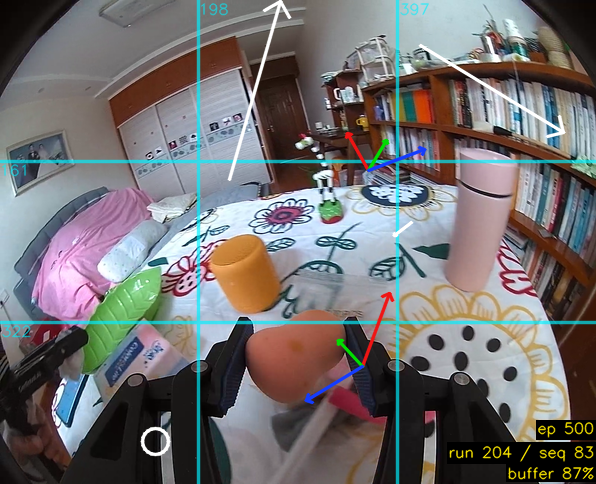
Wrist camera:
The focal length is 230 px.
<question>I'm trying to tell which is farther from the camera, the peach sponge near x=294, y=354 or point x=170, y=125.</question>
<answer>Point x=170, y=125 is more distant.</answer>
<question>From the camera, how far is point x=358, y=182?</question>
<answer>Point x=358, y=182 sits about 1.76 m away.</answer>
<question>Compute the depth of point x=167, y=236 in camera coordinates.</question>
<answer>About 1.65 m.</answer>
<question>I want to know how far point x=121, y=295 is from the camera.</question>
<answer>About 0.35 m from the camera.</answer>
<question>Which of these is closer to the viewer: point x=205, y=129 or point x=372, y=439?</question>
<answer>Point x=372, y=439, it seems.</answer>
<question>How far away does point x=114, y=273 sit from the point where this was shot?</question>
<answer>Maybe 1.14 m.</answer>
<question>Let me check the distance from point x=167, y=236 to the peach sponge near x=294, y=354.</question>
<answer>Estimated: 1.91 m.</answer>
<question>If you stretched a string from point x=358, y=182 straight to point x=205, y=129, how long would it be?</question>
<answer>Around 2.65 m.</answer>
